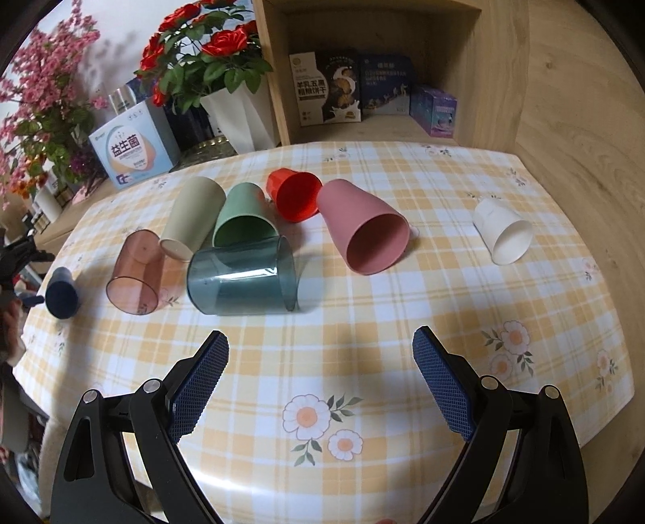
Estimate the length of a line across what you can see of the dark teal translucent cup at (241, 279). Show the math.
Real span ≈ 6.5 cm
Opposite edges: (235, 244), (247, 314)
Apparent span = √((247 − 235)² + (314 − 244)²) = 71 px
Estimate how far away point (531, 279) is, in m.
0.224
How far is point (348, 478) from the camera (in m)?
0.140
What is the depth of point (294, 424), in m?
0.174
